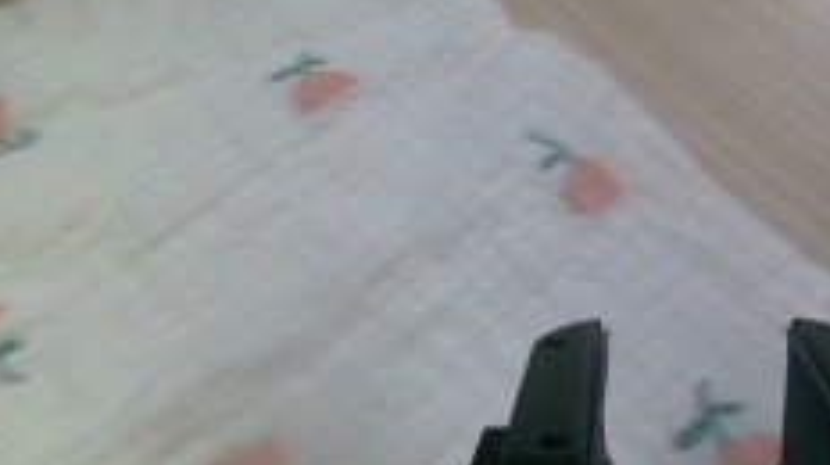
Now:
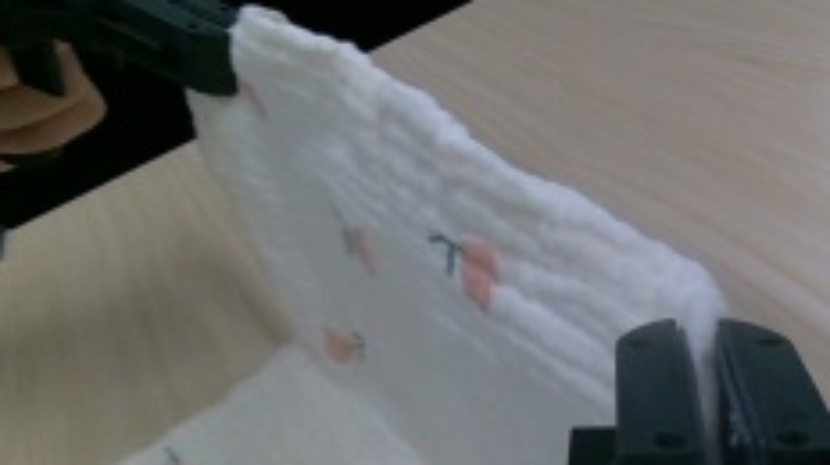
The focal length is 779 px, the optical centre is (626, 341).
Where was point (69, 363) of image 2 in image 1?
out of view
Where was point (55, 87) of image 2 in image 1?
out of view
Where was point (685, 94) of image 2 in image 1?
out of view
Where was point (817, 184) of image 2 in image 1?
out of view
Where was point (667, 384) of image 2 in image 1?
on the gripper
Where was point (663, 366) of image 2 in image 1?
on the gripper
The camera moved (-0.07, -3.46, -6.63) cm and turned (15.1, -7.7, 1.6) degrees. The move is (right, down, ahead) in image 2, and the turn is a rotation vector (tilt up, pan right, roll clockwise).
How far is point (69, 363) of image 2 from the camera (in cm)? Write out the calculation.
Match in image 1: out of view, so can't triangulate
Estimated depth ≈ 37.9 cm
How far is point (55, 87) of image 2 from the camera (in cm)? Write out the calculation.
Match in image 1: out of view, so can't triangulate
Estimated depth ≈ 28.1 cm
